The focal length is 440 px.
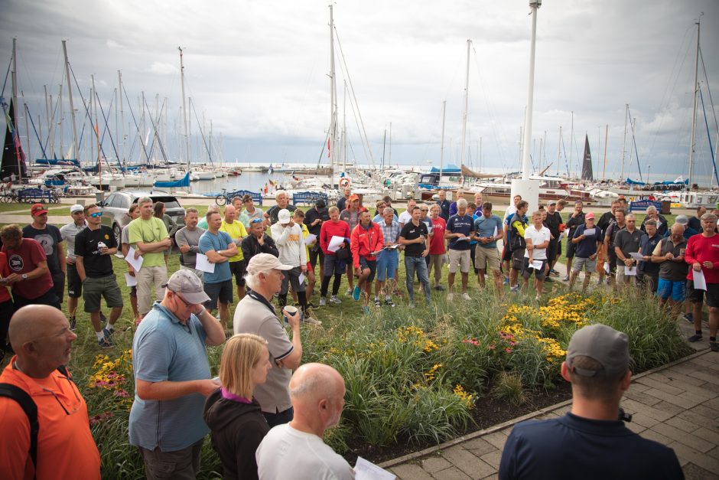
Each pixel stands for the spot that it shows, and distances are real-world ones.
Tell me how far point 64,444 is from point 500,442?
12.0 feet

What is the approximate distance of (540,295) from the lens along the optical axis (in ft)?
27.6

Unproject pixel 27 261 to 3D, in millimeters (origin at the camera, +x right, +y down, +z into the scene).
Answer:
(-4295, 277, 5668)

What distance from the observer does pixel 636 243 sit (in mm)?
8953

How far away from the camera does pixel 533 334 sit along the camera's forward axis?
19.7 ft

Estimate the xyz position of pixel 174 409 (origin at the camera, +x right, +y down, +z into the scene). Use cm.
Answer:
(-122, 111, 288)

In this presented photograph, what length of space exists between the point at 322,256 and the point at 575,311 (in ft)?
16.2

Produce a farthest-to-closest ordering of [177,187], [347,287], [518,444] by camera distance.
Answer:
1. [177,187]
2. [347,287]
3. [518,444]

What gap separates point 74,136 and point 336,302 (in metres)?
34.5

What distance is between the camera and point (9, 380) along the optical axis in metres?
2.18

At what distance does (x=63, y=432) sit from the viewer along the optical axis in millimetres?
2309

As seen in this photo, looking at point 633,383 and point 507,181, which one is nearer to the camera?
point 633,383

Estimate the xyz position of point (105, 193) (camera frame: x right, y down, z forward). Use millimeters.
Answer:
(-14694, -2696, 25281)

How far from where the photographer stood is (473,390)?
5016 millimetres

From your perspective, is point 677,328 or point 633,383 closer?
point 633,383

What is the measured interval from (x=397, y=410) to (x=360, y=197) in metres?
7.68

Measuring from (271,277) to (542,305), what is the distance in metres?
5.89

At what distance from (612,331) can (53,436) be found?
280 centimetres

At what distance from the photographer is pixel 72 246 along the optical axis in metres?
7.45

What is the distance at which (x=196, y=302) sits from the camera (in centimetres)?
293

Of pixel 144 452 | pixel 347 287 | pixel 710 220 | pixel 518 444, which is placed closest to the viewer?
pixel 518 444

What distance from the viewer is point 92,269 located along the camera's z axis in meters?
6.59

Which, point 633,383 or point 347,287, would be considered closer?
point 633,383
